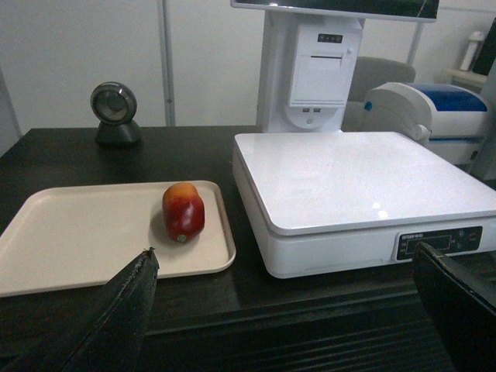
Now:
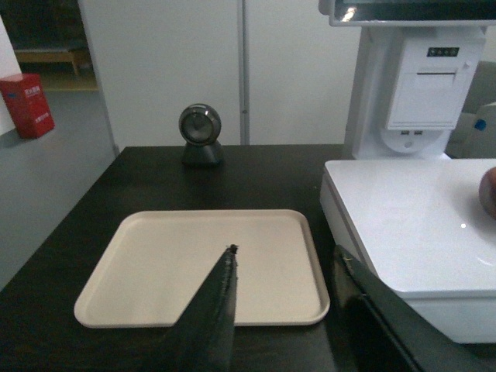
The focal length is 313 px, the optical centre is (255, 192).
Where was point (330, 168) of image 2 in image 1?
[238, 139]
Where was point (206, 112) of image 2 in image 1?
[120, 91]
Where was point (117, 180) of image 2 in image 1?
[22, 160]
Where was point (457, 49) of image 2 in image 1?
[341, 36]
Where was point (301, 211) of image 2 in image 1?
[215, 181]
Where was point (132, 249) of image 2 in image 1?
[40, 224]
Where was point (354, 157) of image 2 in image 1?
[263, 132]
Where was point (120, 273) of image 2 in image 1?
[27, 245]
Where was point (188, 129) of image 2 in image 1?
[101, 108]
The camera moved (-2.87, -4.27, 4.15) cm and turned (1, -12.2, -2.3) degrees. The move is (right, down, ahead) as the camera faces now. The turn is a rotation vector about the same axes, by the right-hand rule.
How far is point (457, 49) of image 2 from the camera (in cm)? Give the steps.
Match in image 1: (341, 36)
Lens distortion: small
Without the rotation = (341, 36) rotated by (-1, 12.2, 2.3) degrees = (424, 34)
Disparity in x = 424 - 457 = -33 px
Pixels from centre = 424 - 255 = 169 px
Depth = (focal length * move right - pixels from centre * move ahead) / disparity = (313 * (-2.87) - 169 * 4.15) / (-33) = (-898.31 - 701.35) / (-33) = -1599.66 / (-33) = 48.5 cm
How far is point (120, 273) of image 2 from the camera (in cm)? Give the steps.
Match in image 1: (27, 245)
Lens distortion: small
Without the rotation = (27, 245) rotated by (-1, 12.2, 2.3) degrees = (114, 237)
Disparity in y = 237 - 273 = -36 px
Pixels from centre = 237 - 192 = 45 px
Depth = (focal length * move down - pixels from centre * move ahead) / disparity = (313 * (-4.27) - 45 * 4.15) / (-36) = (-1336.51 - 186.75) / (-36) = -1523.26 / (-36) = 42.3 cm
